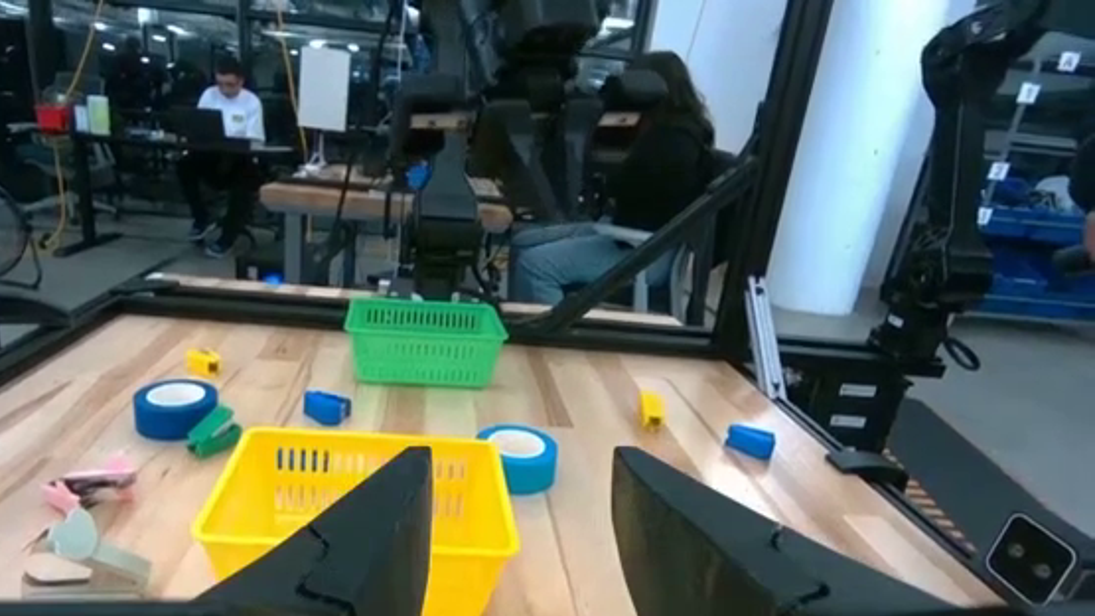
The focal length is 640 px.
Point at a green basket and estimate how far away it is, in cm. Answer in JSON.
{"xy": [427, 342], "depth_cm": 59.9}
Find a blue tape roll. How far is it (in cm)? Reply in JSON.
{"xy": [527, 447], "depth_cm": 47.1}
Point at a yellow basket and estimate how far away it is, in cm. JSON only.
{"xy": [273, 492], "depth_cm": 38.7}
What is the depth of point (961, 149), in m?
0.679
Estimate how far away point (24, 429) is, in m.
0.475
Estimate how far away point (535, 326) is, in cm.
77.0
